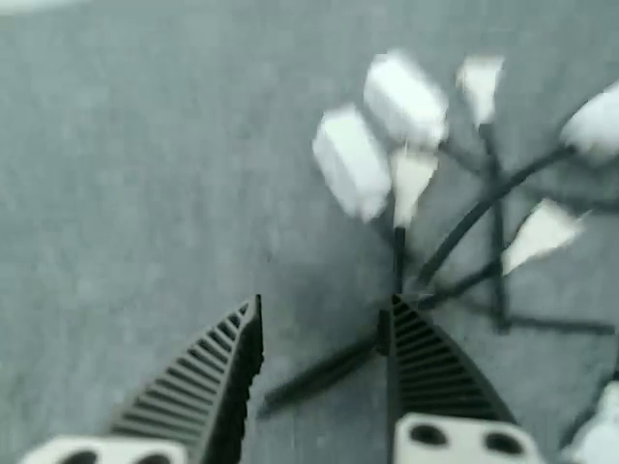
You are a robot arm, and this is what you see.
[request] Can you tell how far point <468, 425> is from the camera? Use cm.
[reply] 7.5
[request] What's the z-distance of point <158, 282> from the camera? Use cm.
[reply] 22.2
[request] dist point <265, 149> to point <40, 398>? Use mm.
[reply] 168
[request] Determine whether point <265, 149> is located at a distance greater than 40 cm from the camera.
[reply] No.
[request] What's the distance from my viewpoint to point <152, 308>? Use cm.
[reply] 21.6
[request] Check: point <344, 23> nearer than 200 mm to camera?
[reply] No.
